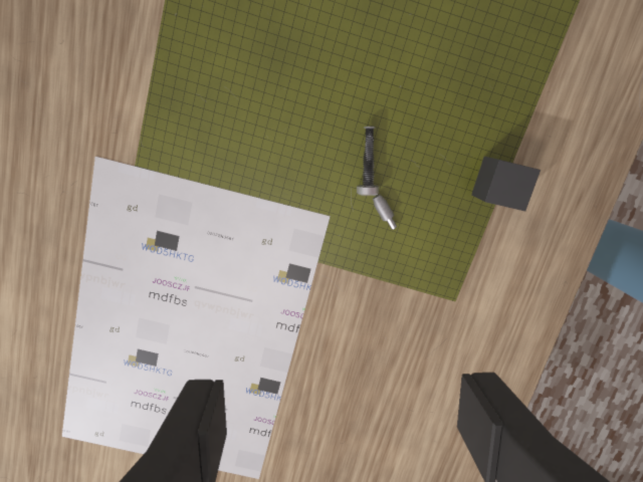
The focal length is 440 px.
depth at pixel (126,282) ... 408 millimeters
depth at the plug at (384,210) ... 377 millimeters
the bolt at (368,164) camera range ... 364 millimeters
